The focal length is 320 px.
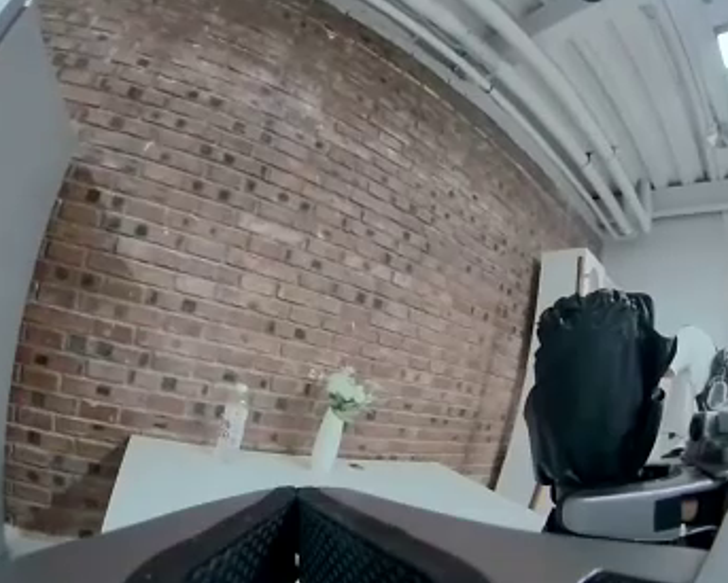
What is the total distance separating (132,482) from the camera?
0.460 m

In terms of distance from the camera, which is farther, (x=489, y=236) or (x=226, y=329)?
(x=489, y=236)

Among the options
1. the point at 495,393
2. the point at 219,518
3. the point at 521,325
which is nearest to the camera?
the point at 219,518

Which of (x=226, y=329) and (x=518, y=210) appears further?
(x=518, y=210)

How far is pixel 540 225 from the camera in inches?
76.17

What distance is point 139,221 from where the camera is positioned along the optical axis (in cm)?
72.2

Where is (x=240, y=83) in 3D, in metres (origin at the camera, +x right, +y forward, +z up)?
(-0.365, 0.915, 0.693)

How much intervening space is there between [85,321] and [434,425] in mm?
1330

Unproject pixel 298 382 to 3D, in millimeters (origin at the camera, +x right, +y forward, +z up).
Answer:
(-202, 968, -288)

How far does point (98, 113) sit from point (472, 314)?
159.0 cm

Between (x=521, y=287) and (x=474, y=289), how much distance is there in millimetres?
439

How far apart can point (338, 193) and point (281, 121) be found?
308 millimetres

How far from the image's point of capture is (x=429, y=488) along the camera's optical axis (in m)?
0.950

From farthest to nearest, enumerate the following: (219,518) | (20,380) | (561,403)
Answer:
(20,380), (561,403), (219,518)

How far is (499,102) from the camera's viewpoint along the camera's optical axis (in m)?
1.521

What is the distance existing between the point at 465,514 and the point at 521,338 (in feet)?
3.775

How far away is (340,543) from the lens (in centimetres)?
7.4

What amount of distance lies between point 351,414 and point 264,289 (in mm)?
449

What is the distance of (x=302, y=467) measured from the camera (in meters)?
0.852

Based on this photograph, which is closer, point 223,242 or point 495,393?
point 223,242

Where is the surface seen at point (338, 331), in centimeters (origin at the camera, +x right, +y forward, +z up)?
(-8.2, 106.2, -13.4)

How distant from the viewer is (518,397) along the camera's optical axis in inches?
68.12

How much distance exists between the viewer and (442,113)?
146.9 cm
